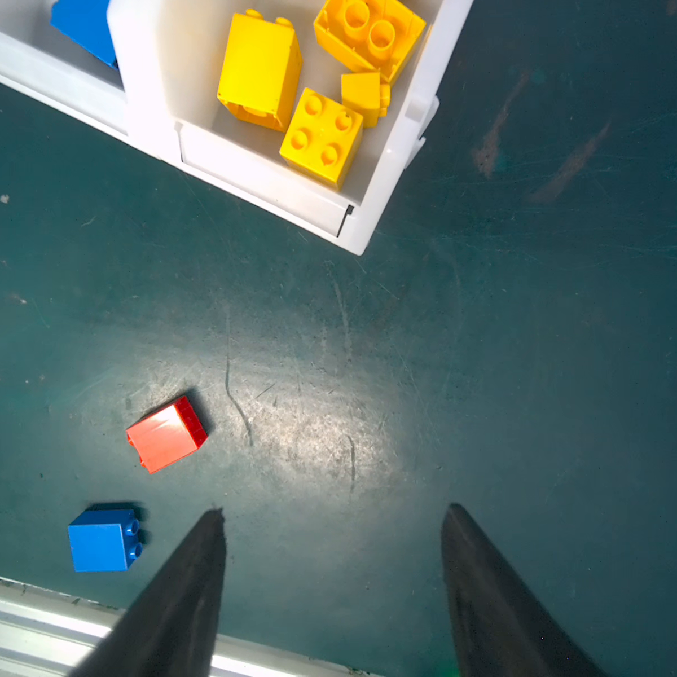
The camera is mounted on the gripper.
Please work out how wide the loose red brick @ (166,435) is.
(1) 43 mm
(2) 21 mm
1

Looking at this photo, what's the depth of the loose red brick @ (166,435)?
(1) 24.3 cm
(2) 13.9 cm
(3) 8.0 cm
1

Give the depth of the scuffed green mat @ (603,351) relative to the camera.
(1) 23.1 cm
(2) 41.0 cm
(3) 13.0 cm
1

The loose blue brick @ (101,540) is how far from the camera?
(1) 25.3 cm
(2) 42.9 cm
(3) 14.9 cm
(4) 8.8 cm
1

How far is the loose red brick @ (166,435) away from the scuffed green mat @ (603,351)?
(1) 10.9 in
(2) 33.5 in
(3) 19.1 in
1

